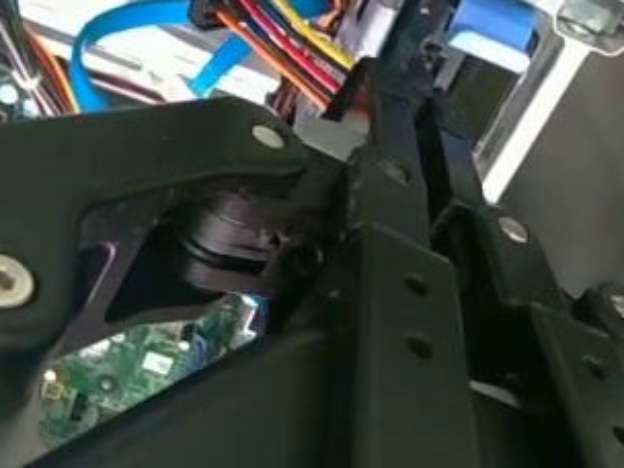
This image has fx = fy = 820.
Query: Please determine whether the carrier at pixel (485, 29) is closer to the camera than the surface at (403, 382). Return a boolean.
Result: False
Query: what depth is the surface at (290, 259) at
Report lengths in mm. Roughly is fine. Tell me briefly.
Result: It's 113 mm away.
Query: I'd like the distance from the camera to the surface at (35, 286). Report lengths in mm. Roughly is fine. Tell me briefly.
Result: It's roughly 72 mm from the lens.
